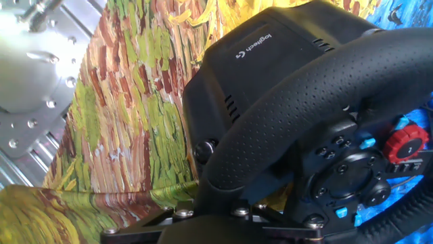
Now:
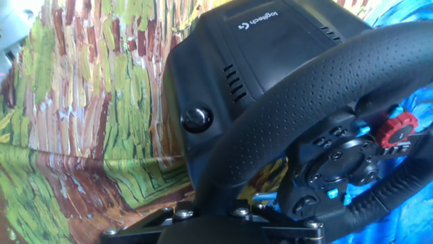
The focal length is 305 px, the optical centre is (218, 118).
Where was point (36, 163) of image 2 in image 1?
[96, 205]
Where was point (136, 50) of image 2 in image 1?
[163, 88]
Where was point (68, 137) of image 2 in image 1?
[121, 175]
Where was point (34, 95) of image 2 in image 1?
[89, 144]
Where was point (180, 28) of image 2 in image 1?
[197, 60]
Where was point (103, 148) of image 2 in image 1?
[150, 180]
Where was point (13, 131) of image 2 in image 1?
[78, 176]
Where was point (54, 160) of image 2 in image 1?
[110, 200]
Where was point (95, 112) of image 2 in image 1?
[138, 150]
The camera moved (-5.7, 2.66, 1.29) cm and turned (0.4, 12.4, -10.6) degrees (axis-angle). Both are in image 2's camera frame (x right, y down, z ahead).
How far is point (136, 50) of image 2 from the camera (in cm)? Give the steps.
In image 1: (163, 88)
Lens distortion: small
With the camera's turn undone = (163, 88) rotated by (-0.4, -12.4, 10.6) degrees = (98, 72)
Shift in x = 98 − 136 = -38 px
Pixels from centre = 98 − 218 = -120 px
Depth = (focal length × move right − pixels from centre × move ahead) ÷ shift = (305 × (-5.7) − (-120) × 1.29) ÷ (-38) = (-1738.5 − (-154.8)) ÷ (-38) = -1583.7 ÷ (-38) = 41.7 cm
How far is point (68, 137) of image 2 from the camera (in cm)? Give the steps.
In image 1: (121, 175)
Lens distortion: small
With the camera's turn undone = (121, 175) rotated by (-0.4, -12.4, 10.6) degrees = (31, 156)
Shift in x = 31 − 68 = -37 px
Pixels from centre = 31 − 218 = -187 px
Depth = (focal length × move right − pixels from centre × move ahead) ÷ shift = (305 × (-5.7) − (-187) × 1.29) ÷ (-37) = (-1738.5 − (-241.23)) ÷ (-37) = -1497.27 ÷ (-37) = 40.5 cm
